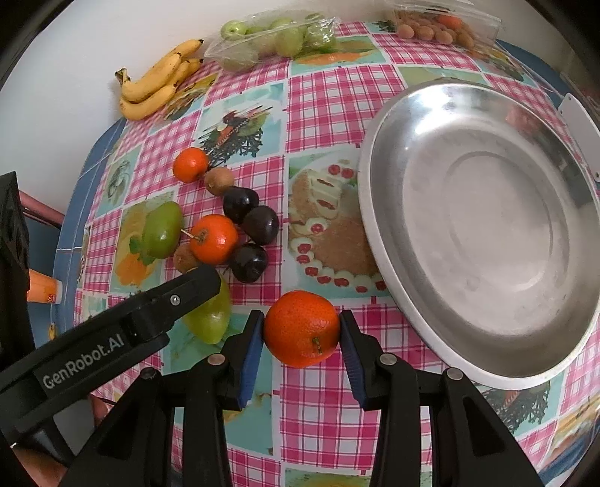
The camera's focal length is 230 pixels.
Judging by the image, how wide do you think the dark plum @ <248, 261> is?

2.4 centimeters or so.

Compute the depth of the dark plum @ <248, 261> in camera coordinates.

14.8 centimeters.

Find the depth of the silver plate.

12.6 centimeters from the camera.

